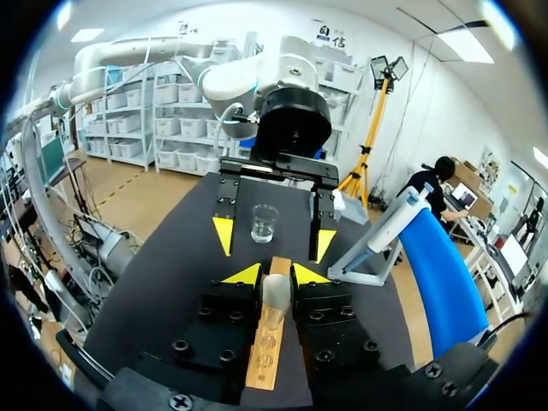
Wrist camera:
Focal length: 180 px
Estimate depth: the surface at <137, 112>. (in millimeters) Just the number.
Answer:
1992
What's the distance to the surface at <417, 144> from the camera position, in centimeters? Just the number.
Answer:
200.1
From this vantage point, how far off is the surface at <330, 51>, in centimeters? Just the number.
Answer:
159.8
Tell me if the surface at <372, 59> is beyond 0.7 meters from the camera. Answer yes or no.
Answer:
Yes.
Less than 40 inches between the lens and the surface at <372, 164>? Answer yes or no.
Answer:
No.
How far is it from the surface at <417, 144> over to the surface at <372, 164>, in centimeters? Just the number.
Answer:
85.0
